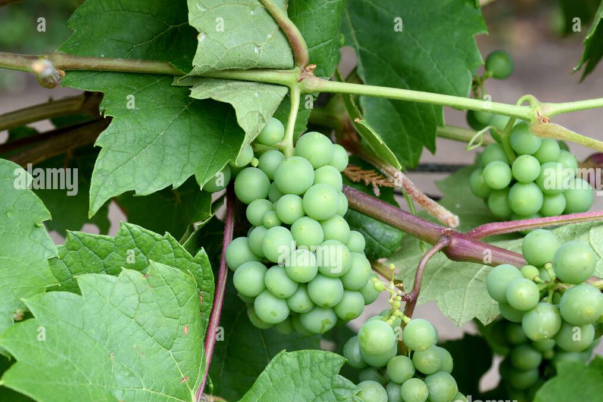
**Let's figure out how wide the bunch of green grapes near 297,237 is. [cm] Number only.**
4.7

**Whats the length of the bunch of green grapes near 297,237
[cm] Number only.**
7.7

**depth of the grape leaf near 149,399
[cm] Number only.**
38.7

